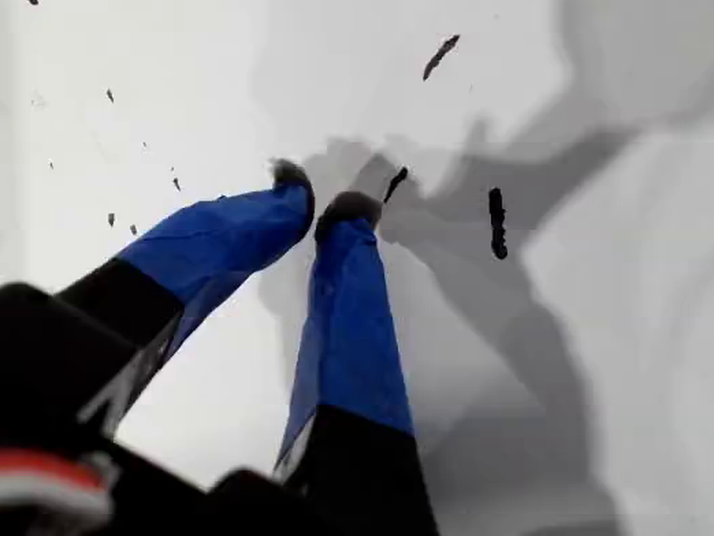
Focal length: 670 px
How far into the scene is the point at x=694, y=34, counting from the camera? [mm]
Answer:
Approximately 139mm
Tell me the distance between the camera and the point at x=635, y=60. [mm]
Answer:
Approximately 144mm
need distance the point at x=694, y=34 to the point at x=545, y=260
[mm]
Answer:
Approximately 55mm
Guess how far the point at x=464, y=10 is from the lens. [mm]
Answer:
Approximately 155mm
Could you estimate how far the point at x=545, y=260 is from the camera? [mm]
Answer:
Approximately 163mm
